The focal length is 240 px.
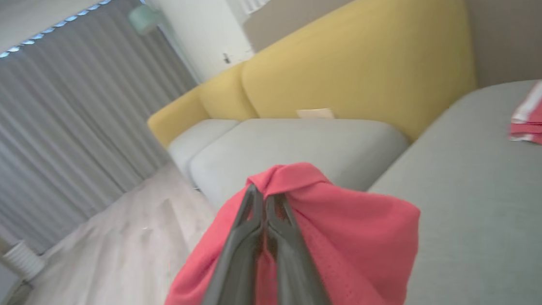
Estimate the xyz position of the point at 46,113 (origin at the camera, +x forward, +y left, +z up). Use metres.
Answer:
(2.735, 2.729, 0.489)

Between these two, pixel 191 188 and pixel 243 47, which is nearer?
pixel 243 47

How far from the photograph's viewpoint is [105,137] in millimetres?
3058

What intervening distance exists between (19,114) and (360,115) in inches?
146.75

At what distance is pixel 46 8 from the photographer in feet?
8.403

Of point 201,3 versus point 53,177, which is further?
point 53,177

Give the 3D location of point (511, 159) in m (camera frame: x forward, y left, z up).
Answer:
(0.378, -0.390, -0.010)

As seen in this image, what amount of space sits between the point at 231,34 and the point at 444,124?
1.766 m

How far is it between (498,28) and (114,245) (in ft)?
8.391

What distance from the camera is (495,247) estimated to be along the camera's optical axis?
0.281 m

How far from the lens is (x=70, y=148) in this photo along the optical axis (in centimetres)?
288.1

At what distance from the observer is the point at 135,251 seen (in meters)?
1.602

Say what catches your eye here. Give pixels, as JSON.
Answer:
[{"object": "garment", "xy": [340, 227]}]

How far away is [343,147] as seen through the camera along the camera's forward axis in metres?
0.722

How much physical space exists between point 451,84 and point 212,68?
2418 mm

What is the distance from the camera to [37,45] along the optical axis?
2630mm

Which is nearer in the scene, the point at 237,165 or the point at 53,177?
the point at 237,165

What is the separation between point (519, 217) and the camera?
0.969 feet
